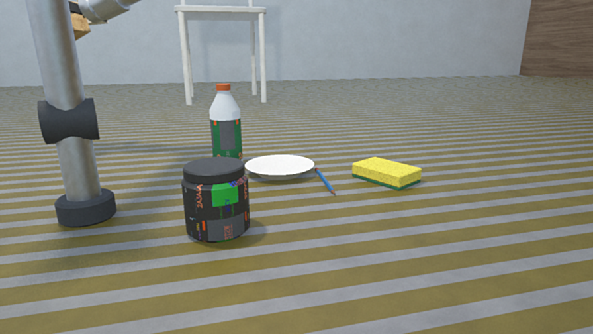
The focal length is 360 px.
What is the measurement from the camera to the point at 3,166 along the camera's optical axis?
0.821 metres

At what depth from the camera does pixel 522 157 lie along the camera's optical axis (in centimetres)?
85.9

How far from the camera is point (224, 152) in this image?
30.49 inches

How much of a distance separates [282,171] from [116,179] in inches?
13.08

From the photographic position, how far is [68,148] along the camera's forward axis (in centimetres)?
50.1

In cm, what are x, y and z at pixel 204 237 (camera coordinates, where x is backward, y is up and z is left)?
(-46.9, -9.1, 11.9)

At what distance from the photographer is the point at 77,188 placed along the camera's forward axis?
51.9 centimetres

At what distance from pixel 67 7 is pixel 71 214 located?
275mm

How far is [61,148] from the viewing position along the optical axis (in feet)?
1.645

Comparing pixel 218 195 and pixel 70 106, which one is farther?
pixel 70 106

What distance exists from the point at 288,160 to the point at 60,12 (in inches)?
18.79

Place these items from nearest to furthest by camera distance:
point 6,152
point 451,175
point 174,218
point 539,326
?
point 539,326 < point 174,218 < point 451,175 < point 6,152

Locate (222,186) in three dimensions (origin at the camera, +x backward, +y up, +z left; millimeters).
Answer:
(-454, -24, 93)

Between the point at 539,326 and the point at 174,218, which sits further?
the point at 174,218

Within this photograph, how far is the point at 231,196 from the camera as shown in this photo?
18.17 inches

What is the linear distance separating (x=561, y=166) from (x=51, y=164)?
1134 mm

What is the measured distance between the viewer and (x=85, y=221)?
0.518 metres
